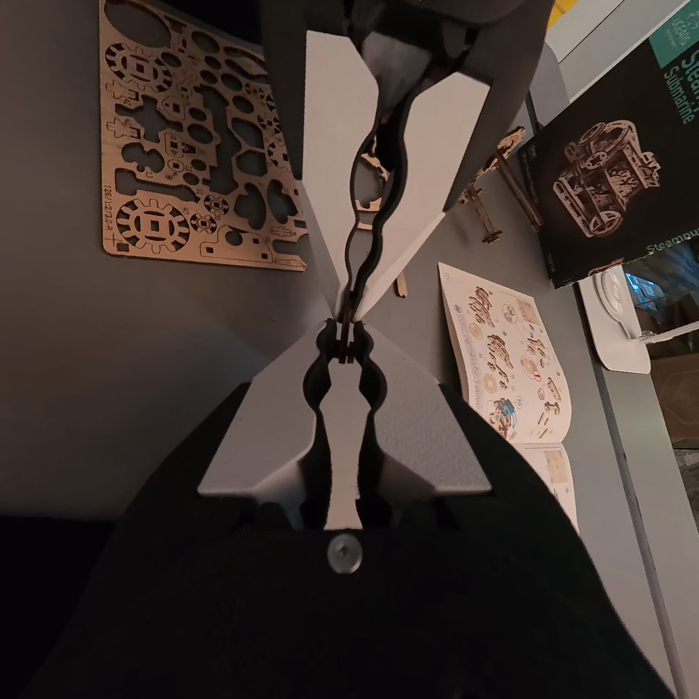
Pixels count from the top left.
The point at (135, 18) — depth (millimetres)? 172 millimetres
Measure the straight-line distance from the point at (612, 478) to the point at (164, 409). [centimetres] 41.8 centimetres
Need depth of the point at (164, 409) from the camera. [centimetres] 13.3 centimetres
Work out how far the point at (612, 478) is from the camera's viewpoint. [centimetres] 31.0 centimetres
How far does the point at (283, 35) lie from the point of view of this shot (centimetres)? 9.0 centimetres
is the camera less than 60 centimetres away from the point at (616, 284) Yes
